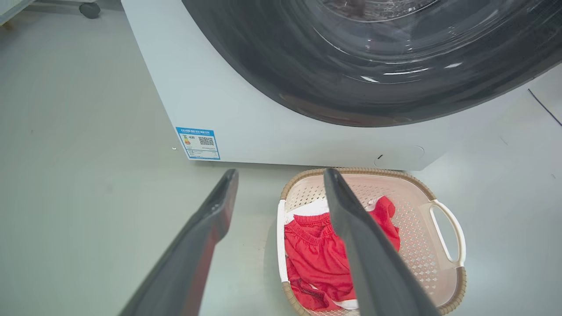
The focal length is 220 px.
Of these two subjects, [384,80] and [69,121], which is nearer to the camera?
[384,80]

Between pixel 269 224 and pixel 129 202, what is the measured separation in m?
0.300

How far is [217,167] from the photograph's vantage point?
0.531m

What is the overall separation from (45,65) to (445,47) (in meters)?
0.985

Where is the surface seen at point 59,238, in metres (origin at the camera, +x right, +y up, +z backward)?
(-0.415, -0.131, -0.379)

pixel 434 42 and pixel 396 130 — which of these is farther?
pixel 396 130

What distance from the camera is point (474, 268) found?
1.721 feet

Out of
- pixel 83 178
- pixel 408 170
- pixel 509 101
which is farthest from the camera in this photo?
pixel 408 170

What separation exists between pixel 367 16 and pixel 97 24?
99.9 centimetres

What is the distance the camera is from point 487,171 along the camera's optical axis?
2.457 ft

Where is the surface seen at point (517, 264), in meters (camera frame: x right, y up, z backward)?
(0.666, -0.269, -0.565)

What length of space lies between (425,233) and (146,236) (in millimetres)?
539

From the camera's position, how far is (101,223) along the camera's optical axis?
40.9 cm

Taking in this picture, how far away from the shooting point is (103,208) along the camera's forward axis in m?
0.424

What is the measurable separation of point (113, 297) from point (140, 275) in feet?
0.167

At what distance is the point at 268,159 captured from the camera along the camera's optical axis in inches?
19.99

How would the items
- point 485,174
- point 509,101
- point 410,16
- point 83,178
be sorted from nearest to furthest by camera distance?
point 410,16, point 509,101, point 83,178, point 485,174

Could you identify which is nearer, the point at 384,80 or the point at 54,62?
the point at 384,80

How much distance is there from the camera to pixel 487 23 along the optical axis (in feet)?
0.836

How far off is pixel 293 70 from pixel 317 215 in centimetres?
28.4

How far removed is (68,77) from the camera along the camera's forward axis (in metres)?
0.586

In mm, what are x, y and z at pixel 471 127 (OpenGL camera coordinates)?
(366, 81, -399)

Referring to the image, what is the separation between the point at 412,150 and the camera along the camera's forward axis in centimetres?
46.5
